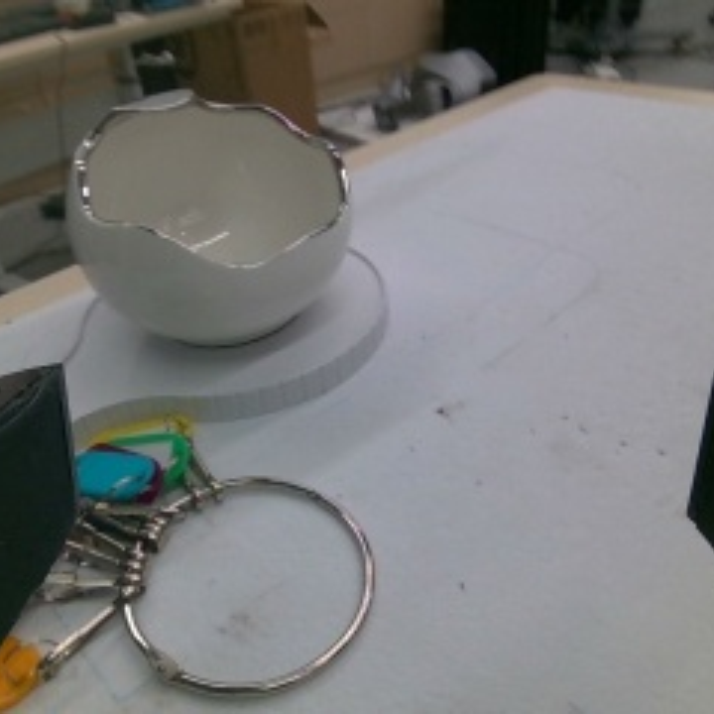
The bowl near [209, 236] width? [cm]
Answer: 12.5 centimetres wide.
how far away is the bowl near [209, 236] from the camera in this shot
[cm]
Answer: Close to 35.2 centimetres.
